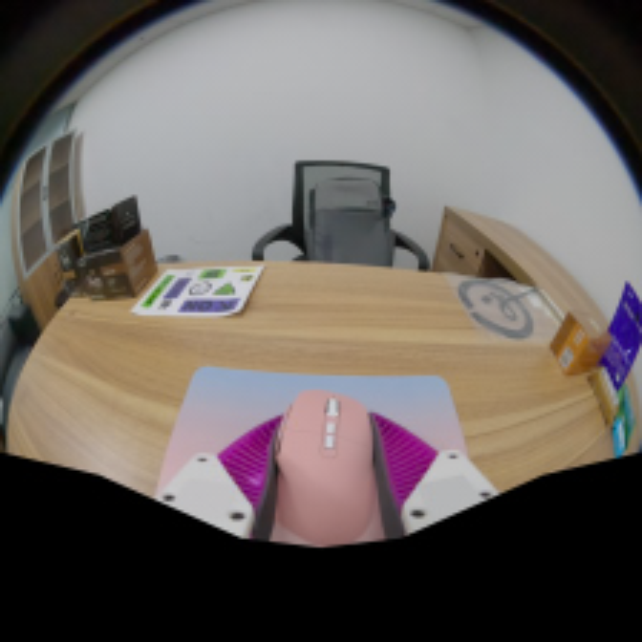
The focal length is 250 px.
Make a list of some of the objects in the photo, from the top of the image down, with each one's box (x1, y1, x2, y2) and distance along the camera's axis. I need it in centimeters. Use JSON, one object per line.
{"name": "black mesh office chair", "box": [252, 160, 430, 272], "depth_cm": 90.3}
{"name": "wooden cabinet", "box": [433, 206, 642, 418], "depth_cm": 76.0}
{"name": "printed sticker sheet", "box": [132, 267, 264, 318], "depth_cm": 36.1}

